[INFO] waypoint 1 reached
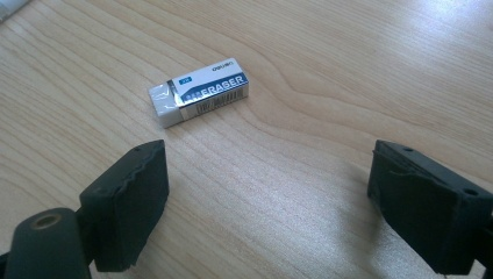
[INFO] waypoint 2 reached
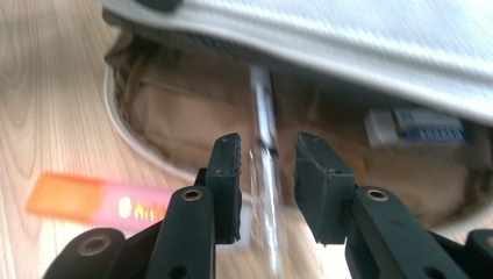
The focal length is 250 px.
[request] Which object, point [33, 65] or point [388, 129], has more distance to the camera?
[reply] point [33, 65]
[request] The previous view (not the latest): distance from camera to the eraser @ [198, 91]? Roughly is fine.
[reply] around 115 mm
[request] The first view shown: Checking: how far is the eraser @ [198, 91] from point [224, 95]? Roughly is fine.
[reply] around 13 mm
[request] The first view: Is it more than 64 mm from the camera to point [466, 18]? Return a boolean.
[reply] true
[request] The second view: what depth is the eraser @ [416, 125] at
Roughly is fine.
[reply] around 126 mm
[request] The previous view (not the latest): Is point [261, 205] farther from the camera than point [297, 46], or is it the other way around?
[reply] point [297, 46]
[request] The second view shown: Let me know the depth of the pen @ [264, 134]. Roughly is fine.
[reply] around 142 mm
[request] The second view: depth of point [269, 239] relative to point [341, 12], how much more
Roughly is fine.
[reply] around 46 mm
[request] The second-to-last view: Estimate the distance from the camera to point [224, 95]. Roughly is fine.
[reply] around 119 mm
